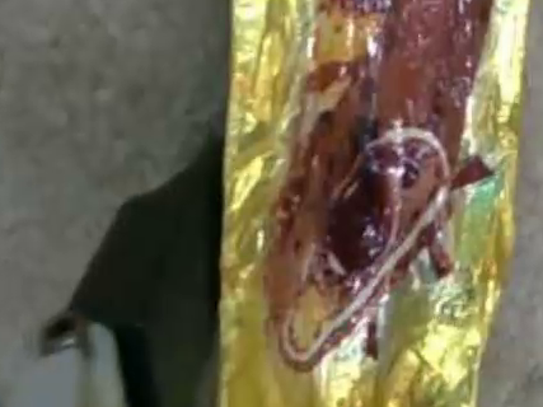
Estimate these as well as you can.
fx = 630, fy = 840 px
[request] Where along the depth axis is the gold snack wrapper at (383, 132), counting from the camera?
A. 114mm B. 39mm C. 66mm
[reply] A.
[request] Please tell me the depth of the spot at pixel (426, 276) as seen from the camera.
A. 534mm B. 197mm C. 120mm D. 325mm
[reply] C.
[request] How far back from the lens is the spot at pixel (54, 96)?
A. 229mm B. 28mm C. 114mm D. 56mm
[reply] C.
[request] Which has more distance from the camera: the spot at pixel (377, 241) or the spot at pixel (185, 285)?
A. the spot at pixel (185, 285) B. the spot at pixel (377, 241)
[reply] B.
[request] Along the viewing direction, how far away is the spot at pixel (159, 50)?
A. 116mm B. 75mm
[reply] A.
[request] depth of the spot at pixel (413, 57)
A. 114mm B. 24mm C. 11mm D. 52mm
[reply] A.
